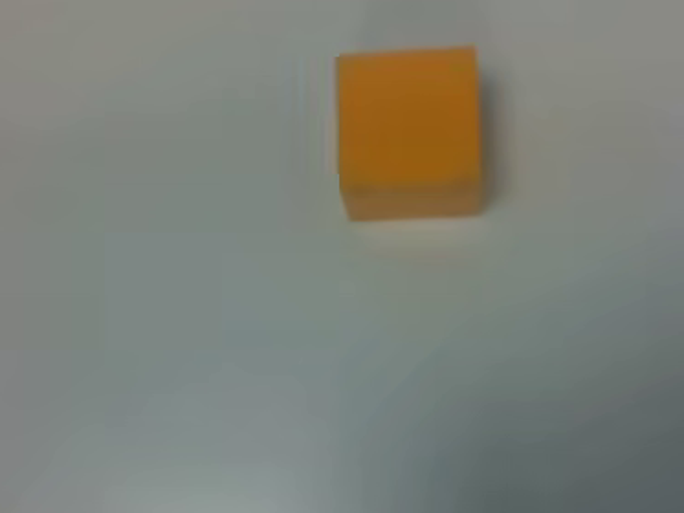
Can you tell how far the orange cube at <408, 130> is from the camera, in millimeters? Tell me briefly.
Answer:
Measured from the camera, the orange cube at <408, 130> is 307 mm away.
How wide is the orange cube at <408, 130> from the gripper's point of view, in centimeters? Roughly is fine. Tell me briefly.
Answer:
A grasp on the orange cube at <408, 130> requires a jaw opening of about 4 cm.
